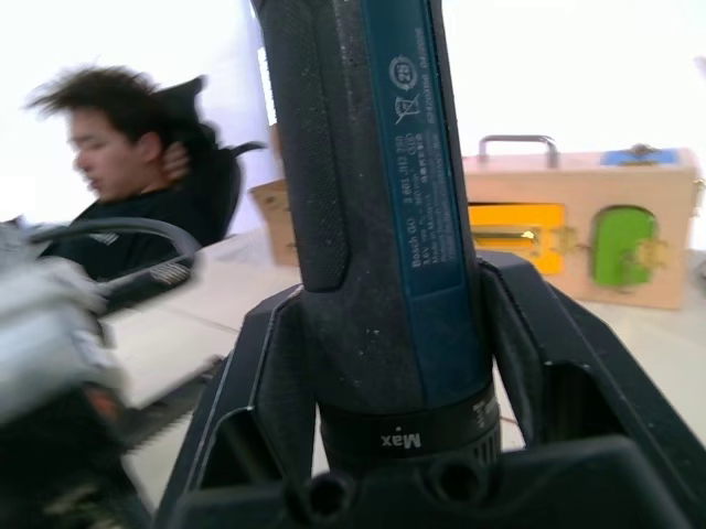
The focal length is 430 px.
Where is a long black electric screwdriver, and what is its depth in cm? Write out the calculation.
Position in the image: (398, 355)
Opposite edges: (297, 241), (467, 218)
Size in pixels = √((467 − 297)² + (241 − 218)²) = 172 px
Physical size ≈ 3.1 cm
Distance from the camera = focal length × physical size / size in pixels = 430 × 3.1 / 172 = 7.8 cm
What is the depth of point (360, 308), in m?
0.077
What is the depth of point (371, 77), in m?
0.069
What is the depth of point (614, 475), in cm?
4.6
